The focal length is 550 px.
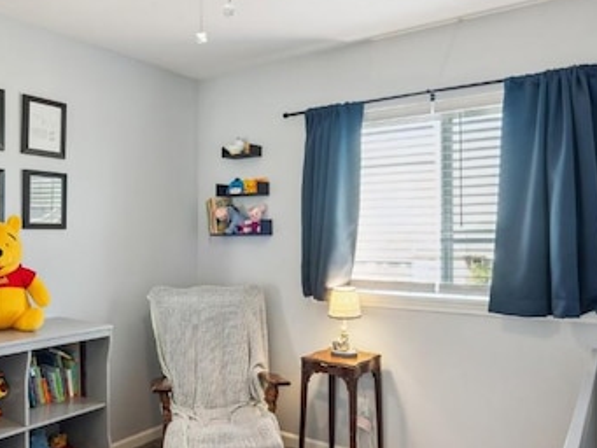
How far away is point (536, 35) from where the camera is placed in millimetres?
2787

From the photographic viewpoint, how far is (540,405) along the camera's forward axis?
2.75 metres

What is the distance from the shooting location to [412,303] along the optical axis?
122 inches

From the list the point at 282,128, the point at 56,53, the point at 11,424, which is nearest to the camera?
the point at 11,424

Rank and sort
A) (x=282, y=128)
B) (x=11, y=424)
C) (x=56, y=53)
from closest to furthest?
1. (x=11, y=424)
2. (x=56, y=53)
3. (x=282, y=128)

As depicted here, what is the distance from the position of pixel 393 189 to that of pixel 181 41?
149cm

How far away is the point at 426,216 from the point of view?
311 cm

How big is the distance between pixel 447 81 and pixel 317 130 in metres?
0.76

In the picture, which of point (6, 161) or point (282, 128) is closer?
point (6, 161)

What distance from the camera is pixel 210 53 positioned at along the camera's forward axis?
3.40 metres

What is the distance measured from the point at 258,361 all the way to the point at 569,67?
2170mm

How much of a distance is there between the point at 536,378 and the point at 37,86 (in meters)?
2.97

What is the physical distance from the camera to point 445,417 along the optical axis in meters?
2.99

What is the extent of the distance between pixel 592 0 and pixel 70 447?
3311mm

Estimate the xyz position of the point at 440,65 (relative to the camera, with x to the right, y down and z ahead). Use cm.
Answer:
(75, -85, 304)

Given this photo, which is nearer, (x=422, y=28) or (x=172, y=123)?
(x=422, y=28)

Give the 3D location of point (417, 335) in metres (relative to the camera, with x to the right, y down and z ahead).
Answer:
(0.64, 0.61, 3.07)

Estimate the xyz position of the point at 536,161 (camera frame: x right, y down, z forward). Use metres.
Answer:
(1.09, -0.29, 2.66)

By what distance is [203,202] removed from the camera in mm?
3936

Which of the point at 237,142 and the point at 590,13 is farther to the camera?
the point at 237,142

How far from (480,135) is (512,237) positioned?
0.57 metres

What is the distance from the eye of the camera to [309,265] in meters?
3.31

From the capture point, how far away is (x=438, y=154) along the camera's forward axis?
3.07 meters
